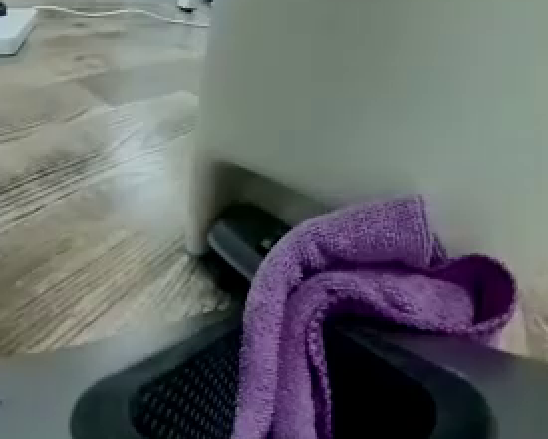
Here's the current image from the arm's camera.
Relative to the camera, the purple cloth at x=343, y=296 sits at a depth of 10 cm.
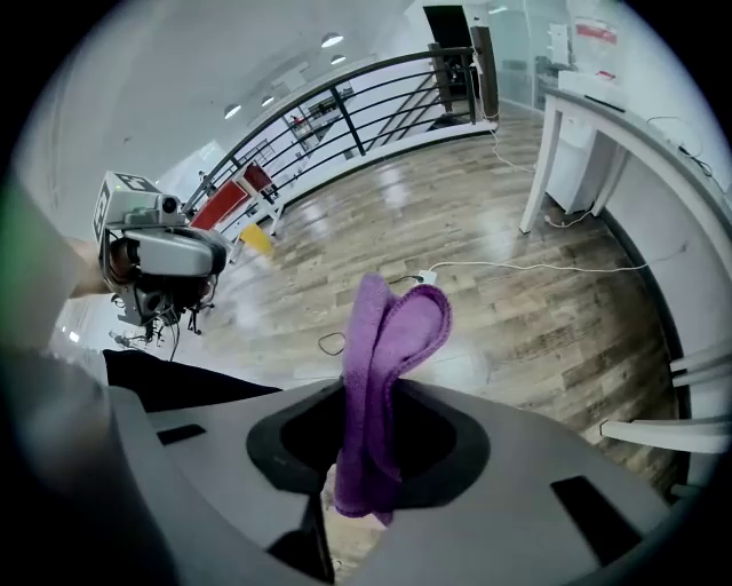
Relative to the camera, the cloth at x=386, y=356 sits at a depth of 10 cm.
